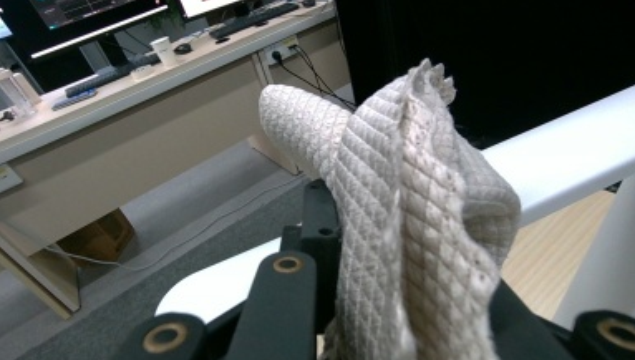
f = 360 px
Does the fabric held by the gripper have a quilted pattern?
Yes, the fabric has a diamond-shaped quilted pattern.

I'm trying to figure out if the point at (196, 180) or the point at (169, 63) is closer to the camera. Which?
the point at (169, 63)

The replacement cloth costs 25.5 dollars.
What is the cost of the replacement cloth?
25.5 dollars

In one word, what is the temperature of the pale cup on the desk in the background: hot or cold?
Unknown

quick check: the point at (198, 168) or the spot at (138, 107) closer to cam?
the spot at (138, 107)

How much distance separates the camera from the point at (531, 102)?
about 4.0 feet

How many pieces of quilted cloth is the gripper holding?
The gripper is holding one piece of quilted cloth.

